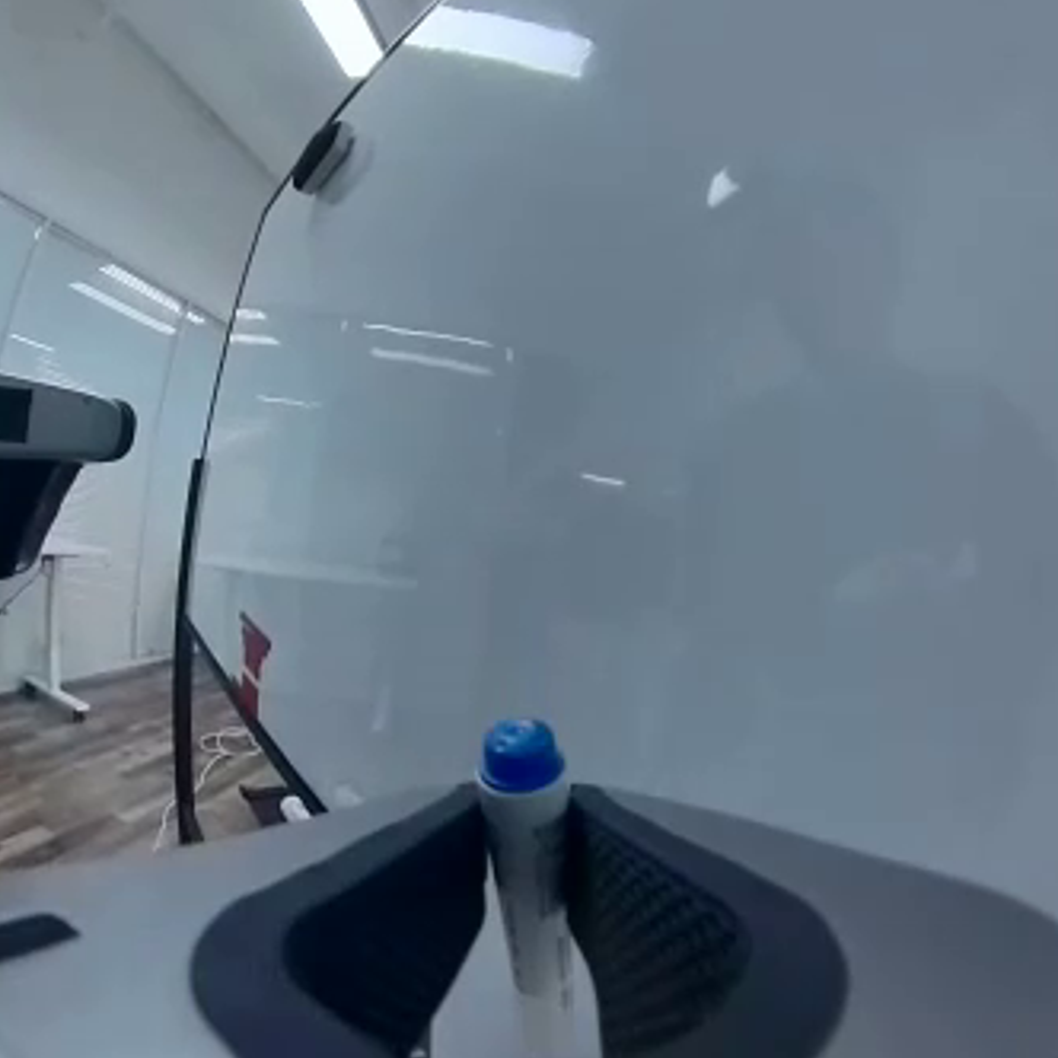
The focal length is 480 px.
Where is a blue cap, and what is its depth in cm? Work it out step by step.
Pixel: (524, 760)
Edges: (482, 756), (562, 756)
Size in pixels = 562 - 482 = 80 px
True size: about 1.7 cm
Depth = focal length * true size / size in pixels = 480 * 1.7 / 80 = 10.2 cm
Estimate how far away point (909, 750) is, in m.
0.100
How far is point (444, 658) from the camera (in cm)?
24.4
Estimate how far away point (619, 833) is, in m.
0.082
